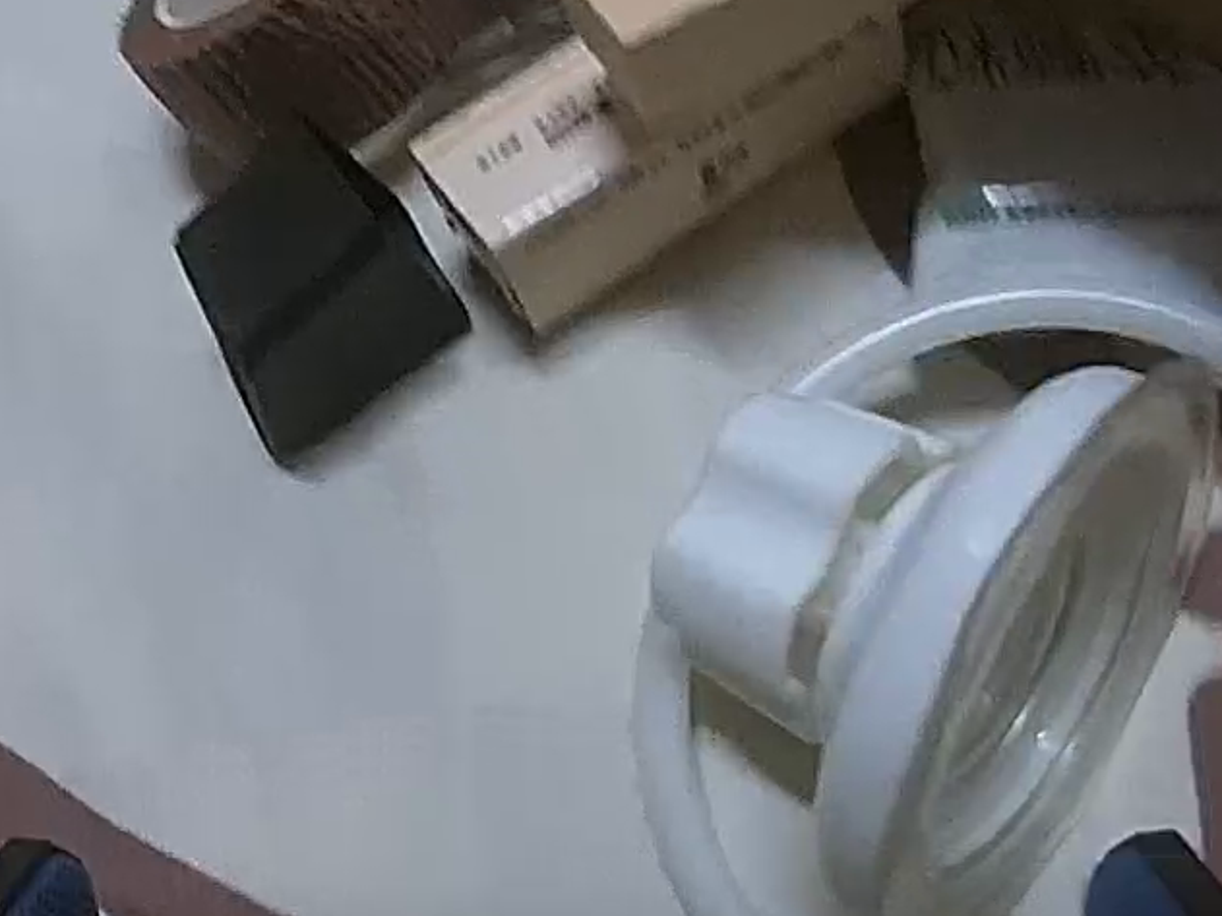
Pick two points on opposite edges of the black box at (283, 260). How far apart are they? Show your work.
True size ≈ 2.9 cm
Edge pixels: (225, 186), (387, 394)
Size in the image = √((387 - 225)² + (394 - 186)²) = 264 px
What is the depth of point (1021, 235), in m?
0.113
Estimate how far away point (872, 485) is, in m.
0.092
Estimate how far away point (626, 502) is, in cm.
12.3
